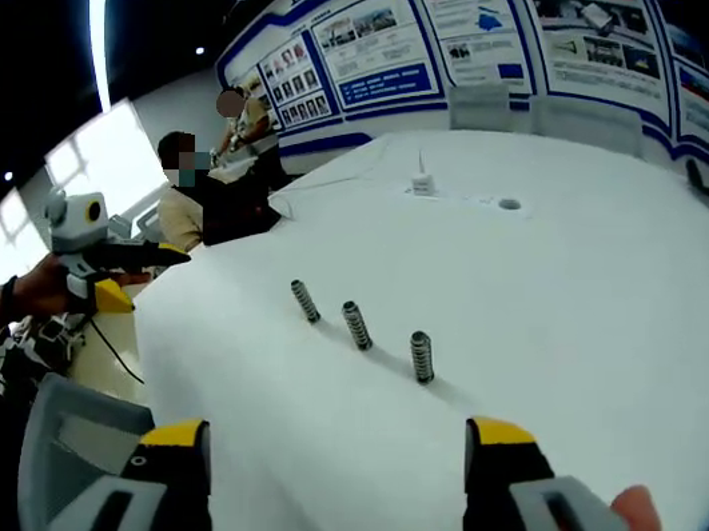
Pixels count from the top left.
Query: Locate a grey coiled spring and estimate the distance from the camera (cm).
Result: (422, 358), 20.1cm
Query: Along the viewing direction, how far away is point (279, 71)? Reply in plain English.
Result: Its depth is about 274.2cm.
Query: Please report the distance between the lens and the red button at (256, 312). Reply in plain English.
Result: No red button in view, so I can't say.
